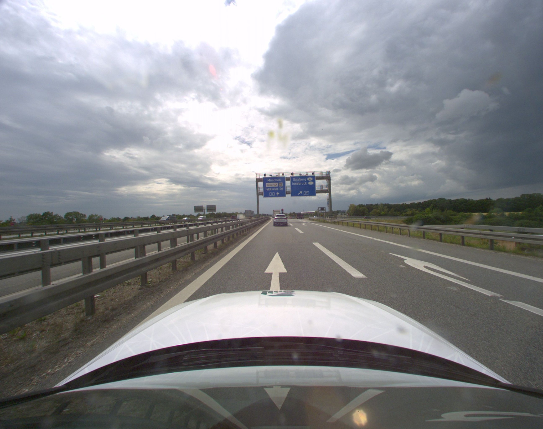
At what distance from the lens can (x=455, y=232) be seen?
1001cm

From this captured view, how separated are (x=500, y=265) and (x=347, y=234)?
9.32 meters

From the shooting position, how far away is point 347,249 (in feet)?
28.2

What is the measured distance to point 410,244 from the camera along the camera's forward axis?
963 cm

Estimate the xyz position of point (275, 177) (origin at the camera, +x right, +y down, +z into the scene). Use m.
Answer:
(-0.03, -7.44, 42.54)

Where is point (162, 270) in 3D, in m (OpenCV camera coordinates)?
(-3.34, 1.66, 6.00)

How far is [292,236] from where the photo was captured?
14334 millimetres

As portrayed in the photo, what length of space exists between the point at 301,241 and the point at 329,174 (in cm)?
3547

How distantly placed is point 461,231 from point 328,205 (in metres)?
34.8

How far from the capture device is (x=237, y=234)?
1516cm

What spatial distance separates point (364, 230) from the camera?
1815 centimetres

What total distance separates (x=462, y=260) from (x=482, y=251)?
2493 millimetres

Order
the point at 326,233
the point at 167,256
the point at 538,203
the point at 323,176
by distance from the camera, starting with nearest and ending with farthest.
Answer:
1. the point at 167,256
2. the point at 538,203
3. the point at 326,233
4. the point at 323,176

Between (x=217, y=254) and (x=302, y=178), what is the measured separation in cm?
3648

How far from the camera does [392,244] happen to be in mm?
9784

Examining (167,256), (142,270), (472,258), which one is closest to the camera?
(142,270)

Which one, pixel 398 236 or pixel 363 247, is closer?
pixel 363 247

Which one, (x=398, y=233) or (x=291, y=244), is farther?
(x=398, y=233)

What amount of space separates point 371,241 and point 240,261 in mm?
7598

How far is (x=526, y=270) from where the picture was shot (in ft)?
16.7

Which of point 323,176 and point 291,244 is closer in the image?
point 291,244

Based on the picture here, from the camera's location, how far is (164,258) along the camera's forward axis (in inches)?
190

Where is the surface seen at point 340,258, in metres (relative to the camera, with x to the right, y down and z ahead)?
(2.21, 1.49, 6.87)
